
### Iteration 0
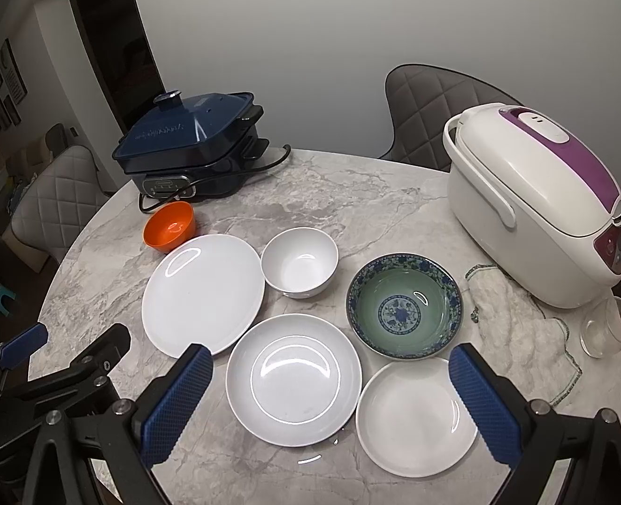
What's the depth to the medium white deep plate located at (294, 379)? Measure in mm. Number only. 333

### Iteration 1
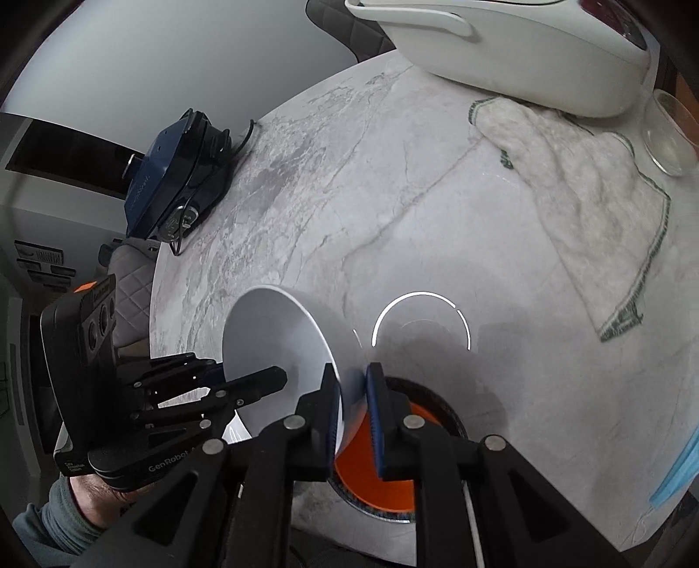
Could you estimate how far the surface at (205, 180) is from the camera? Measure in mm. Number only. 414
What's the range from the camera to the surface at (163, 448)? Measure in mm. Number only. 94
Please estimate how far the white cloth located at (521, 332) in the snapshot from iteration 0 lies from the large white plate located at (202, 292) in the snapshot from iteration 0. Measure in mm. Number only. 470

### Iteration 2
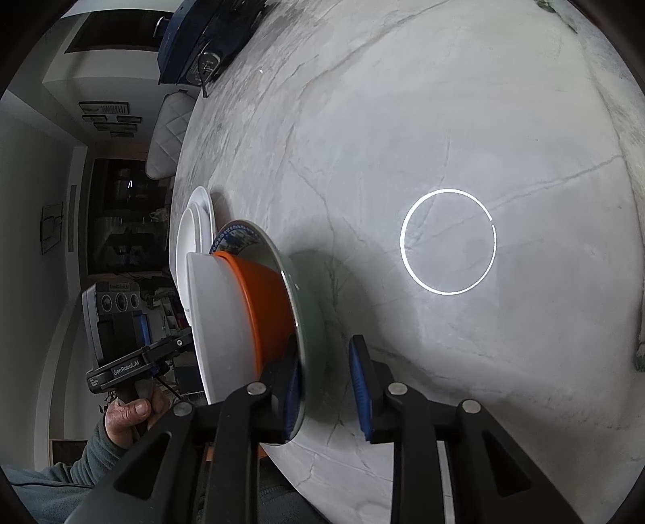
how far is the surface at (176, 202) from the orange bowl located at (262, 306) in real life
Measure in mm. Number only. 671
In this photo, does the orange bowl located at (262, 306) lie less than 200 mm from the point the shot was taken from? Yes
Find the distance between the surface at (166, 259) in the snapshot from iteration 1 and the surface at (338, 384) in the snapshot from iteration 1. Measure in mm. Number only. 733
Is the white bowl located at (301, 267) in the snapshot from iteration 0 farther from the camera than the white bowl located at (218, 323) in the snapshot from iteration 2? Yes
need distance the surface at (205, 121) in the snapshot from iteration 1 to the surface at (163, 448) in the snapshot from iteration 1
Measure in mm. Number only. 578
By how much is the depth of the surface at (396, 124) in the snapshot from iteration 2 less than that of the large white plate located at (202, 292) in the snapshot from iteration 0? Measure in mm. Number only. 320
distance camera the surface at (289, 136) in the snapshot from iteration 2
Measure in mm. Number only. 182
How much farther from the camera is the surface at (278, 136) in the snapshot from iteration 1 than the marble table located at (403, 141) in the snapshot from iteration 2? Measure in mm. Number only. 300
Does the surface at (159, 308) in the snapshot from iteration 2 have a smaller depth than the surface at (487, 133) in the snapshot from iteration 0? No
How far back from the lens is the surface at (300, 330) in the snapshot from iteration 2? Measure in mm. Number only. 98
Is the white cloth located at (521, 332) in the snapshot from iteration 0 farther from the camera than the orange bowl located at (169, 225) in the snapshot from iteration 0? No
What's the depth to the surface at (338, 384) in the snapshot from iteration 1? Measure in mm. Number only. 108
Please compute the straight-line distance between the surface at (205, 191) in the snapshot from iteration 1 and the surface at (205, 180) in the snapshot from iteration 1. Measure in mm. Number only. 23
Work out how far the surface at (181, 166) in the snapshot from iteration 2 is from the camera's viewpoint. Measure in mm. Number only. 596
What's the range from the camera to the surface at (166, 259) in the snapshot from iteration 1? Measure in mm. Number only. 610
